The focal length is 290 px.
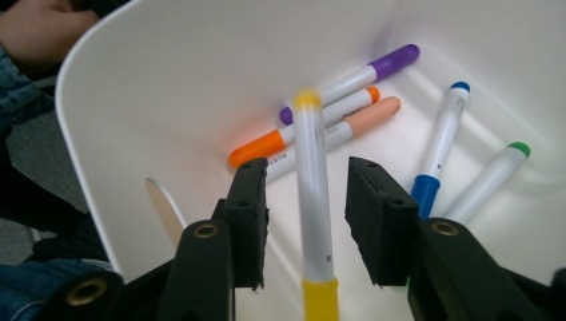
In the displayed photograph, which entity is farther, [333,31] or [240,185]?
[333,31]

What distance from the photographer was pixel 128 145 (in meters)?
0.140

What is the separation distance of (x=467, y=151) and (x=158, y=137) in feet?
0.728

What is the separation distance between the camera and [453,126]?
0.728ft

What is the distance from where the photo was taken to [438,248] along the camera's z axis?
0.061 metres

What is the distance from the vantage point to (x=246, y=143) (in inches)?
9.38

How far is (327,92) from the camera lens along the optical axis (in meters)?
0.238

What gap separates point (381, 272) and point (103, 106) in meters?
0.129

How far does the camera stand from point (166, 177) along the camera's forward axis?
16.1 cm

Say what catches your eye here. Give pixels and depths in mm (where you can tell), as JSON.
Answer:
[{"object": "yellow marker", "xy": [314, 194]}, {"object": "bin", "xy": [119, 100], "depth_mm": 137}]

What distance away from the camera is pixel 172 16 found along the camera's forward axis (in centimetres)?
13.4

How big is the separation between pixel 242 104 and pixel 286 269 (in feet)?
0.402

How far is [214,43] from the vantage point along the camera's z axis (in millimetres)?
157

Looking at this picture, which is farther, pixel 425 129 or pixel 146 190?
pixel 425 129

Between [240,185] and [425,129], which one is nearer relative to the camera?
[240,185]

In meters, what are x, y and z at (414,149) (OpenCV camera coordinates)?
(0.105, -0.009, 0.229)

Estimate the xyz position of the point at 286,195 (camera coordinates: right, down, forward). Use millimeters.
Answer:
(3, 28, 227)

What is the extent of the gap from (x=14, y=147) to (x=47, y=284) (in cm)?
108.0
